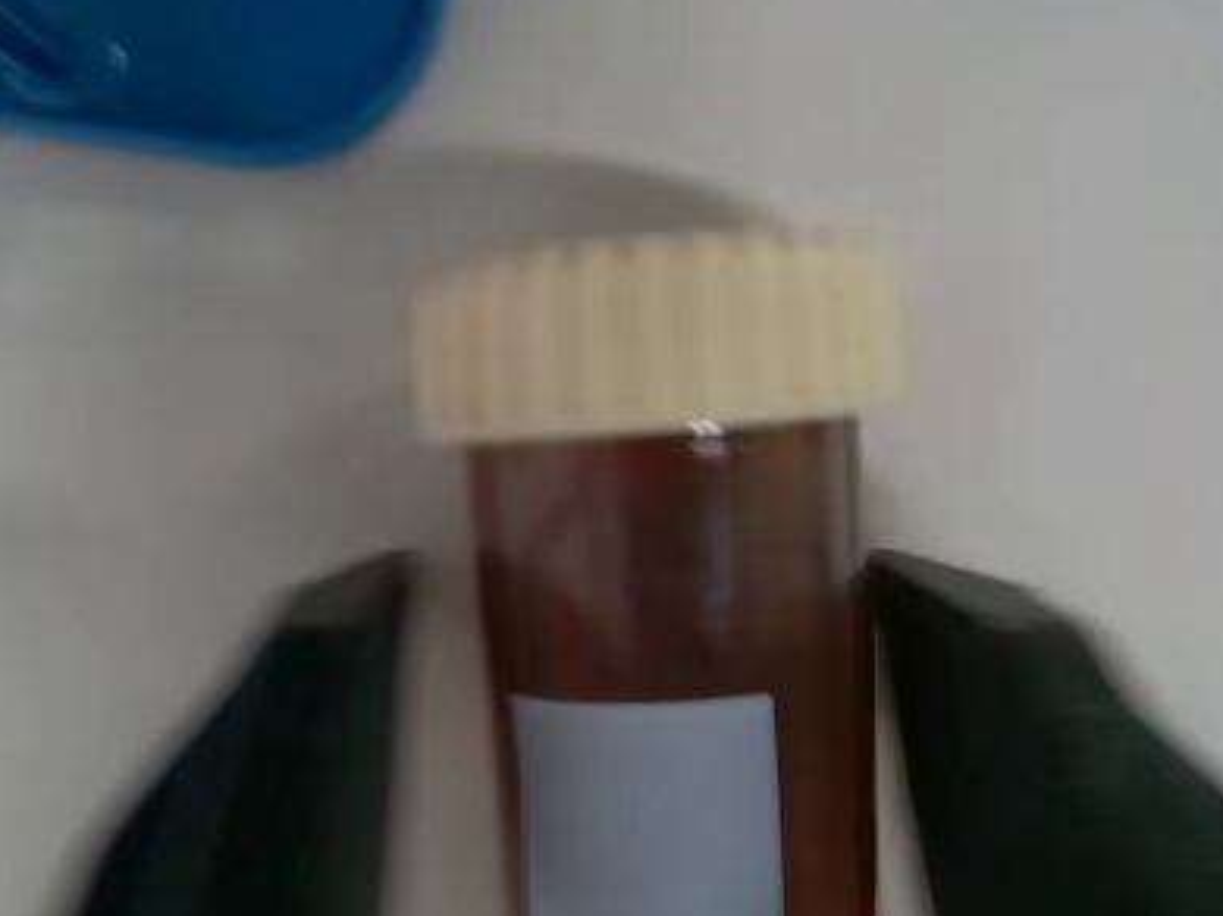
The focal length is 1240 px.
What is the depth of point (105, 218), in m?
0.107
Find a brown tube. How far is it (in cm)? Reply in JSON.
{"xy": [675, 814], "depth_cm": 8.5}
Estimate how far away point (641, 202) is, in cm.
10.5
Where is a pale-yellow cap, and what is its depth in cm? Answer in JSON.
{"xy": [656, 334], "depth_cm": 8.1}
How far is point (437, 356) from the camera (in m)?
0.090
